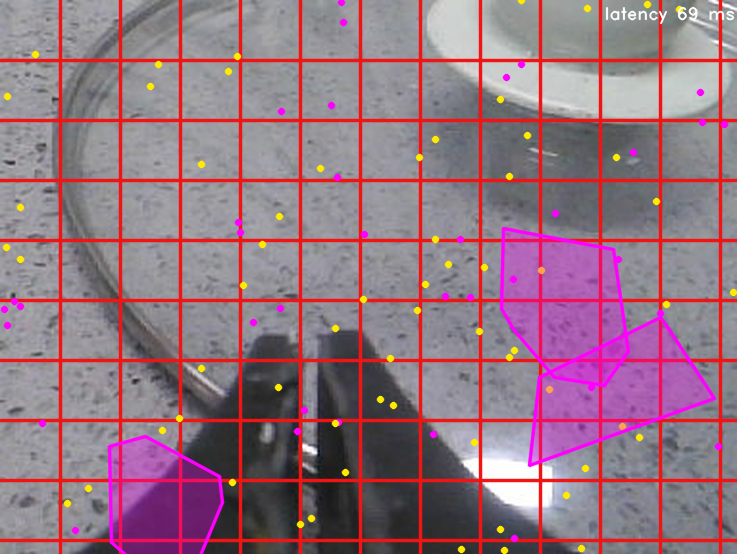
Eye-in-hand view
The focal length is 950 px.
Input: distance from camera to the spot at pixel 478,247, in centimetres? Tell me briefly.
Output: I'd estimate 22.4 cm.
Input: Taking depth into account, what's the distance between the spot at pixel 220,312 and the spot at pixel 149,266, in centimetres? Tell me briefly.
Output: Looks like 2.1 cm.
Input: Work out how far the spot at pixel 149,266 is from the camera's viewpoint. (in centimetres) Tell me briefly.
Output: Maybe 20.2 cm.
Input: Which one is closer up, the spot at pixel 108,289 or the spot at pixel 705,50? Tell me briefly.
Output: The spot at pixel 108,289, it seems.
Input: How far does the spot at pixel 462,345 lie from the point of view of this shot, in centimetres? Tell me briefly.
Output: Roughly 19.8 cm from the viewpoint.
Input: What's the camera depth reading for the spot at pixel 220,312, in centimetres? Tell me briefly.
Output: I'd estimate 19.5 cm.
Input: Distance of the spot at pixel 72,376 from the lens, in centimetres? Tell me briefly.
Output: Depth: 17.6 cm.
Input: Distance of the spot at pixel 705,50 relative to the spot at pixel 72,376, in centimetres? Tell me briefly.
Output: They're about 16.9 cm apart.
